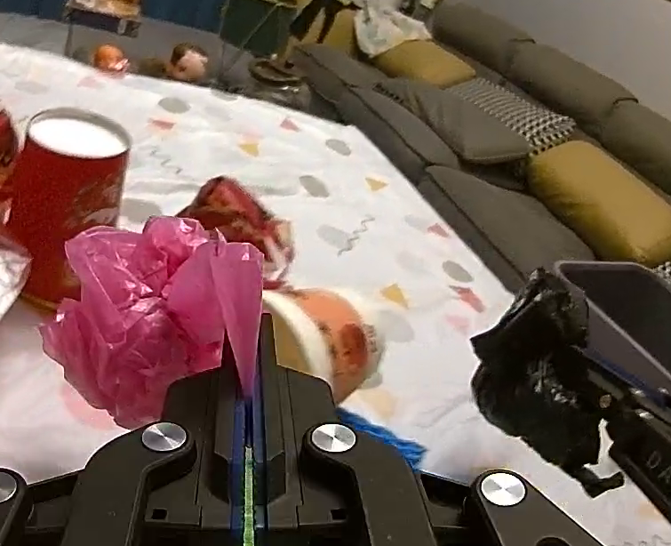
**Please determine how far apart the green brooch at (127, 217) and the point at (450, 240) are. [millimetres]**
Not in the image

